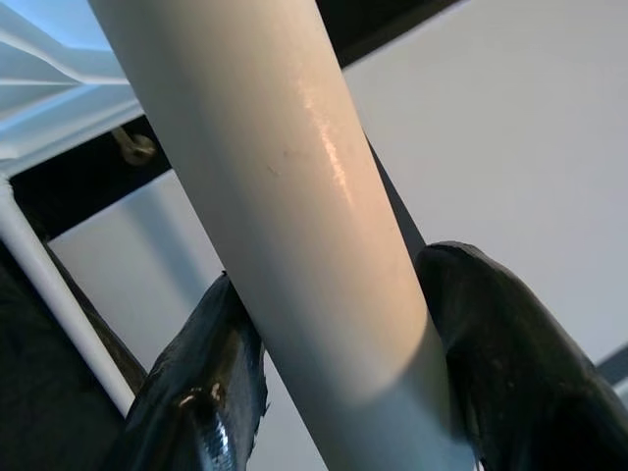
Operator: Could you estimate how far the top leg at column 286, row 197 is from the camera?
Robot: about 6.1 cm
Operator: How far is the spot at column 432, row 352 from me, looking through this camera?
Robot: about 7.0 cm
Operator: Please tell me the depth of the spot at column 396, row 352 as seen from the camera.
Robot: about 6.7 cm
